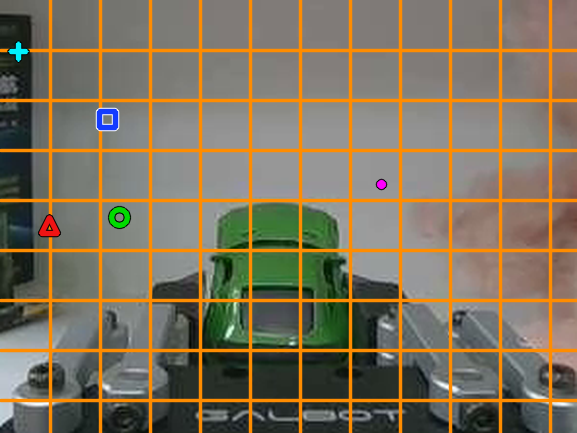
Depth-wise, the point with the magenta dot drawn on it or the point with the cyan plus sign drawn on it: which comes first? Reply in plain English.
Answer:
The point with the magenta dot drawn on it is the nearer one.
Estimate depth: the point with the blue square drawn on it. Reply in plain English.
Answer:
The camera is 65.0 centimetres from the point with the blue square drawn on it.
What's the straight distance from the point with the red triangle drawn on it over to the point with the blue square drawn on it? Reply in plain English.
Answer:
Roughly 13.3 centimetres.
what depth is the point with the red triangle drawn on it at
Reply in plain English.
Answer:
Maybe 71.6 centimetres.
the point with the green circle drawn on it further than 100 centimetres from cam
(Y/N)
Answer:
N
